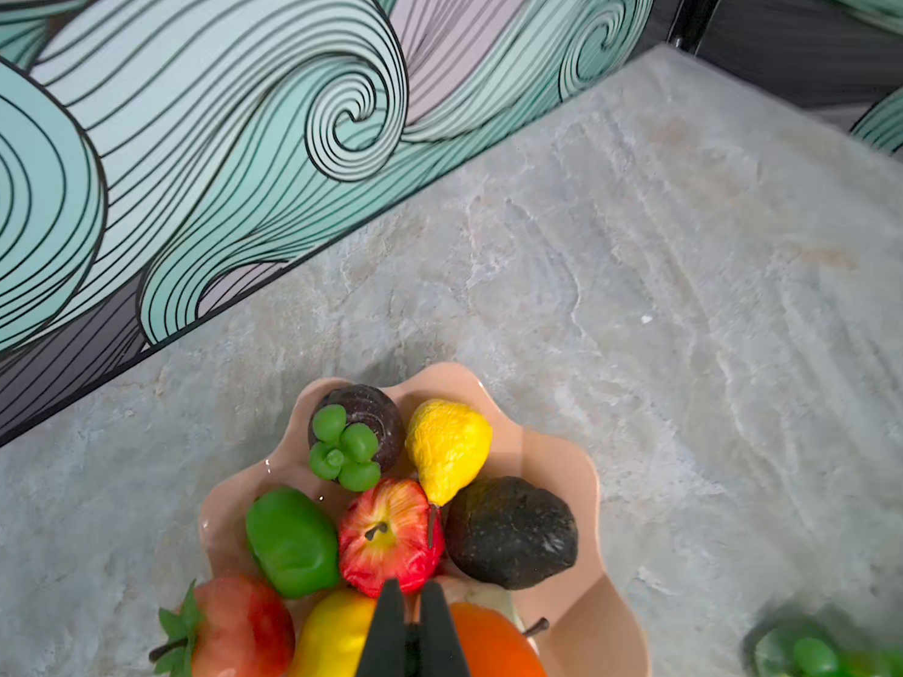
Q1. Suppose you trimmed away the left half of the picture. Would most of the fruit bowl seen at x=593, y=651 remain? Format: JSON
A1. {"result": "yes"}

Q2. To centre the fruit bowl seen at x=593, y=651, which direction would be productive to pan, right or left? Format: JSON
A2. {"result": "right"}

